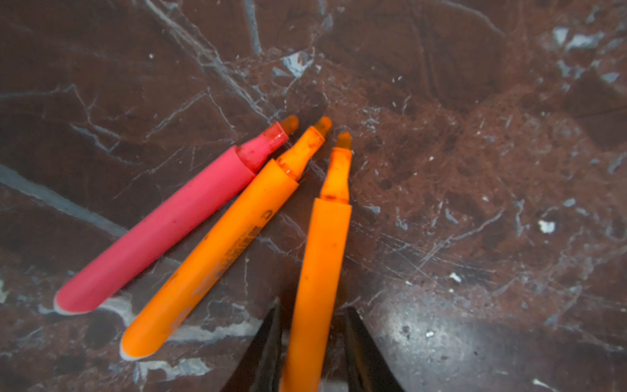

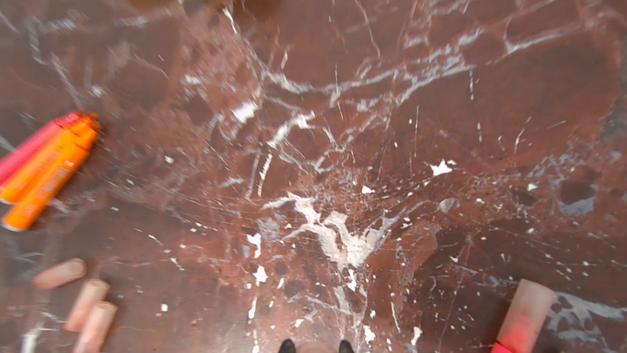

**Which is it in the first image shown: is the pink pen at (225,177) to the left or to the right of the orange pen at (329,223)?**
Left

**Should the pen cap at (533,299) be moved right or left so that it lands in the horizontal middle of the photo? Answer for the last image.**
Left

